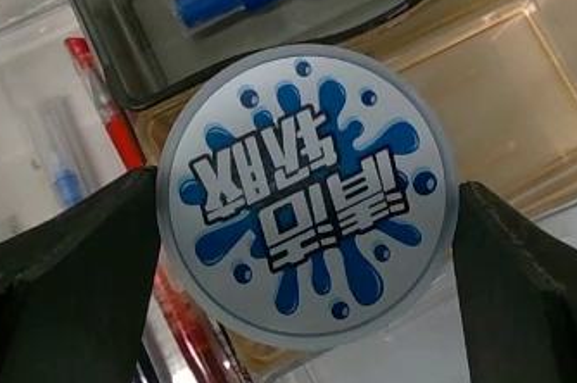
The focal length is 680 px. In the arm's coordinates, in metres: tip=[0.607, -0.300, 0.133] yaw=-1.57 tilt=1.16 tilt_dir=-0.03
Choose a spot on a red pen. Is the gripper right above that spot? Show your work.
Red pen: at (189, 330)
Where the gripper would land: (305, 192)
Error right in the image: about -0.037 m
Error up in the image: about -0.032 m
Image right, in the arm's axes = (cos(yaw), sin(yaw)) = (cos(-1.57), sin(-1.57)) = (0.001, -1.000)
Image up, in the arm's axes = (-sin(yaw), cos(yaw)) = (1.000, 0.001)
Move = error right * image right + error up * image up = -0.037 * (0.001, -1.000) + (-0.032) * (1.000, 0.001) = (-0.032, 0.037) m
New position = tip + move = (0.607, -0.300) + (-0.032, 0.037) = (0.575, -0.263) m
Distance to move = sqrt((-0.032)^2 + 0.037^2) = 0.049 m
Lined up (within 0.02 m)? 0.049 >= 0.02, so no
